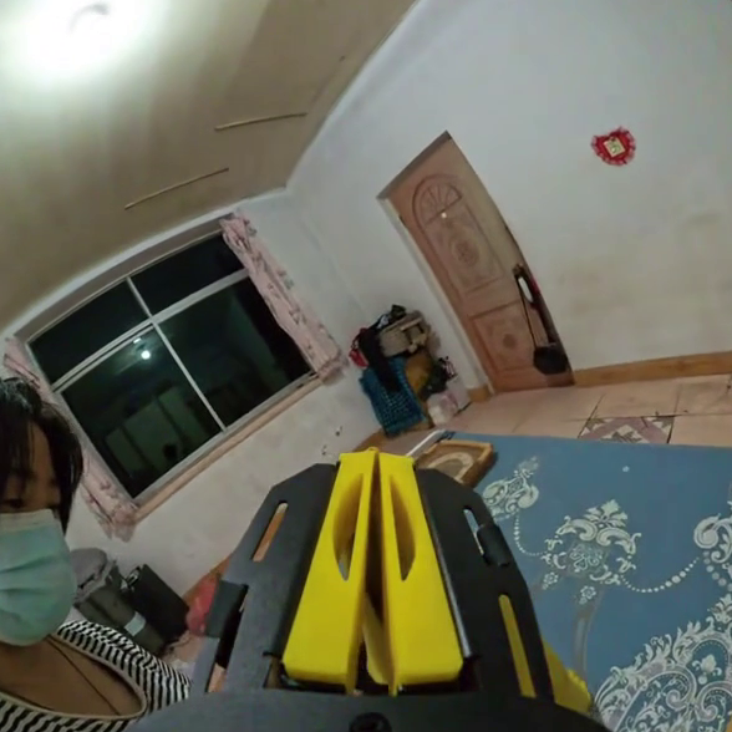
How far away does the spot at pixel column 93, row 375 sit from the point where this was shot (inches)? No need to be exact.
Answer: I'd estimate 134 in.
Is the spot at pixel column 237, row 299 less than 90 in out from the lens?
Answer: nope
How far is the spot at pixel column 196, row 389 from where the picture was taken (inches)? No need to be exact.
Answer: It's 153 in away.
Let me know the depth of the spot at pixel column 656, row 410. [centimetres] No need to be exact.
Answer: Looks like 194 cm.
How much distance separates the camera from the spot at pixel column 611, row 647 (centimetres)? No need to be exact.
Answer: Around 47 cm.
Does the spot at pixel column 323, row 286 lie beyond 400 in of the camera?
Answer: nope
